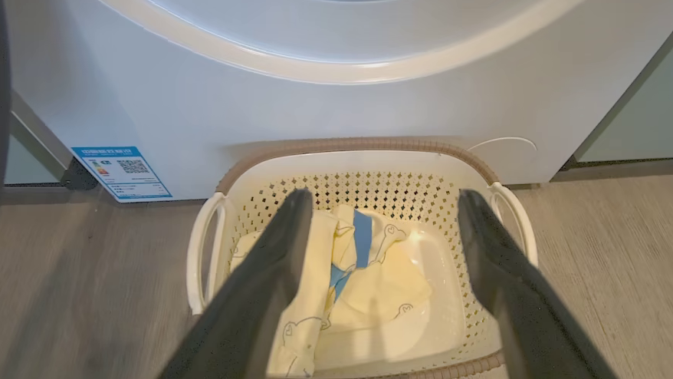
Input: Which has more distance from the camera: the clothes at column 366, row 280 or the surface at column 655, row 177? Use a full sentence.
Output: When the surface at column 655, row 177 and the clothes at column 366, row 280 are compared by camera distance, the farther is the surface at column 655, row 177.
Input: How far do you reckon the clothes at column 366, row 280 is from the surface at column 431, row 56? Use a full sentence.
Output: The real-world distance between the clothes at column 366, row 280 and the surface at column 431, row 56 is approximately 28.0 centimeters.
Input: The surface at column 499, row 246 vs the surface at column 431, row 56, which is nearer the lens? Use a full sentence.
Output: Of the surface at column 499, row 246 and the surface at column 431, row 56, the shallower in depth is the surface at column 499, row 246.
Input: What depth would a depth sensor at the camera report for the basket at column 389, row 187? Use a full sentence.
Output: The z-distance from the camera to the basket at column 389, row 187 is 45.8 centimeters.
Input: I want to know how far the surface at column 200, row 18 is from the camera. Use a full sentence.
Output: From the viewpoint of this photo, the surface at column 200, row 18 is 29.7 centimeters away.
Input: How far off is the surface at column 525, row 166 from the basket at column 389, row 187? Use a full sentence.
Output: The distance separating the basket at column 389, row 187 and the surface at column 525, row 166 is roughly 19.0 centimeters.
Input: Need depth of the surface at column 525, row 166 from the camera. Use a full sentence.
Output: The distance from the camera to the surface at column 525, row 166 is 47.3 centimeters.
